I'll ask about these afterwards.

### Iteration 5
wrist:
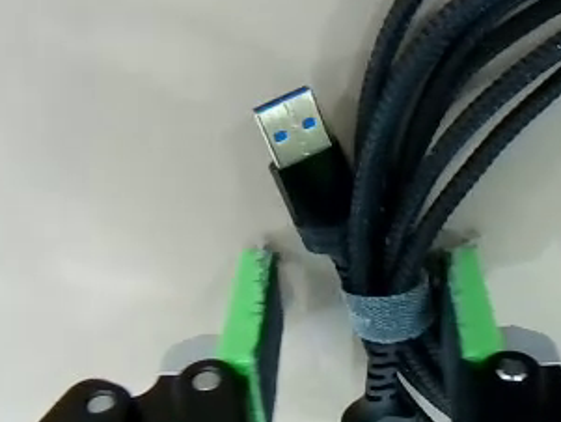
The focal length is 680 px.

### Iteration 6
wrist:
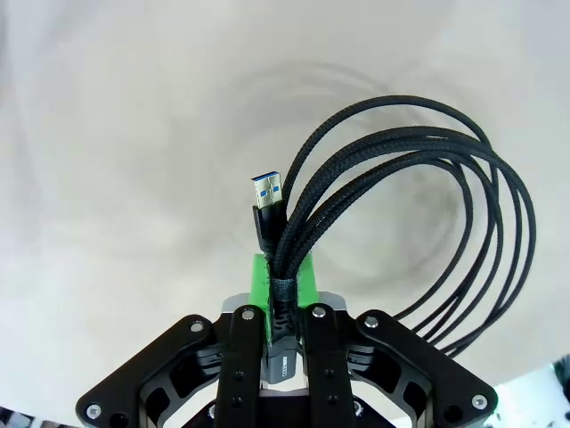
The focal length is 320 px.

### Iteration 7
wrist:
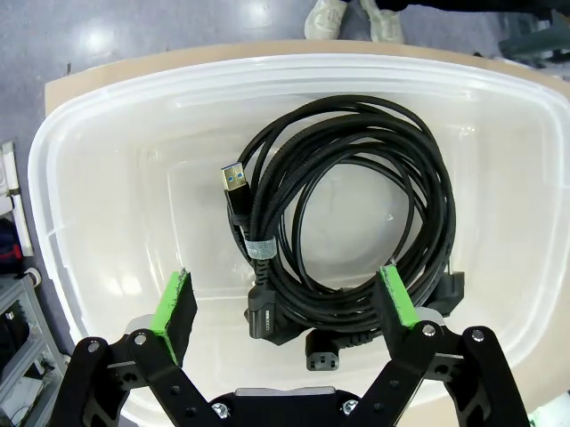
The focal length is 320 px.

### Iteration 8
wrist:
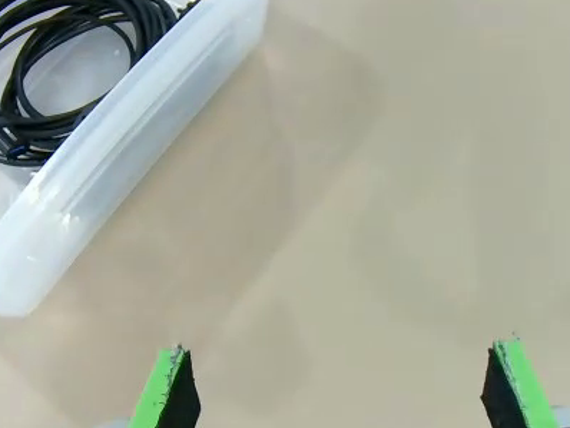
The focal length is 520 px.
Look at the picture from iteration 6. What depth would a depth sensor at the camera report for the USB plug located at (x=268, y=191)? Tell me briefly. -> Depth: 13.6 cm.
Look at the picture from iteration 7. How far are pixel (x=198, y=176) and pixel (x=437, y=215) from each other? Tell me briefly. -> Best guess: 18.3 cm.
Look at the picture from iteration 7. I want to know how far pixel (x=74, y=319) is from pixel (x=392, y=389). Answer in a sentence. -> I'd say 16.3 cm.
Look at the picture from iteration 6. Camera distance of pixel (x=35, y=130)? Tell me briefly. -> 16.9 cm.
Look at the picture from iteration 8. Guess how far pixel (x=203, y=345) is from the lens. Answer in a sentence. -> That's 32.7 cm.
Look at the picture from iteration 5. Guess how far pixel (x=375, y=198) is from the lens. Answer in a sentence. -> That's 13.2 cm.
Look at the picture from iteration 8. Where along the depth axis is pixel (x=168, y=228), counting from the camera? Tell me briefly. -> Approximately 35.4 cm.
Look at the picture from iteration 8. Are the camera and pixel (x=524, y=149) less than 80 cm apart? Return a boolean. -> True
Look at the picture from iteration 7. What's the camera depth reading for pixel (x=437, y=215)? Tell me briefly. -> Roughly 22.6 cm.
